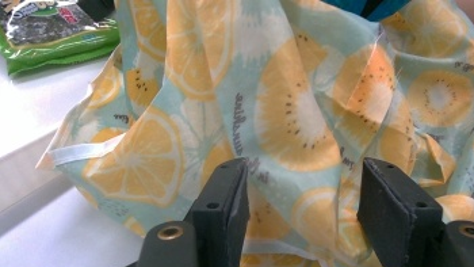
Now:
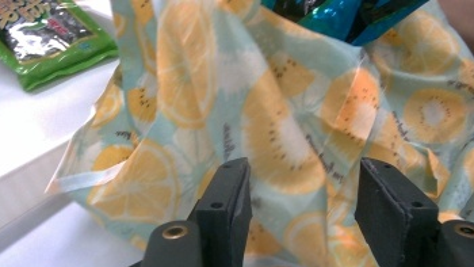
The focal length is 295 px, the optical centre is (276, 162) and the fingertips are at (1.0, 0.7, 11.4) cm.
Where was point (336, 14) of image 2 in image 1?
out of view
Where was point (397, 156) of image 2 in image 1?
[411, 141]
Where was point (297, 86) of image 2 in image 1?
[308, 62]
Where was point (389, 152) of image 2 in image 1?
[403, 137]
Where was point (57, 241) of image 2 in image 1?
[49, 234]
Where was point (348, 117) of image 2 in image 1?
[362, 98]
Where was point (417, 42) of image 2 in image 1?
[423, 24]
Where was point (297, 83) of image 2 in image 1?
[308, 59]
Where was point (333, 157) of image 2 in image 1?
[344, 142]
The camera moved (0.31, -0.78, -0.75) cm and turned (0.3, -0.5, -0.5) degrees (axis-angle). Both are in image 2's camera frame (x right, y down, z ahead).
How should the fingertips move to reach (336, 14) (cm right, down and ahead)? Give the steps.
Match in image 1: out of view, so can't triangulate
Depth ~ 15.0 cm
Right of the camera = (x - centre x) * depth / focal length = (336 - 276) * 15.0 / 295 = 3.1 cm
Down from the camera = (y - centre y) * depth / focal length = (14 - 162) * 15.0 / 295 = -7.5 cm
Offset = (right, down, depth) - fingertips = (3.1, -7.5, 15.0) - (1.0, 0.7, 11.4) = (2.1, -8.2, 3.6) cm
Between the fingers? no
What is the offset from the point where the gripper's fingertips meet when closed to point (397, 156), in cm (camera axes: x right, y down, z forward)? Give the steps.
Match in image 1: (411, 141)
Lens distortion: small
With the camera's turn undone = (411, 141) rotated by (-0.3, 0.5, 0.5) degrees = (414, 144)
Parallax in x = 414 - 397 = 17 px
Pixels from centre = 414 - 276 = 138 px
Depth = (focal length * move right - pixels from centre * move ahead) / parallax = (295 * 0.31 - 138 * (-0.75)) / 17 = (91.45 - (-103.5)) / 17 = 194.95 / 17 = 11.5 cm
Right of the camera = (x - centre x) * depth / focal length = (397 - 276) * 11.5 / 295 = 4.7 cm
Down from the camera = (y - centre y) * depth / focal length = (156 - 162) * 11.5 / 295 = -0.2 cm
Offset = (right, down, depth) - fingertips = (4.7, -0.2, 11.5) - (1.0, 0.7, 11.4) = (3.7, -0.9, 0.1) cm
Between the fingers? maybe
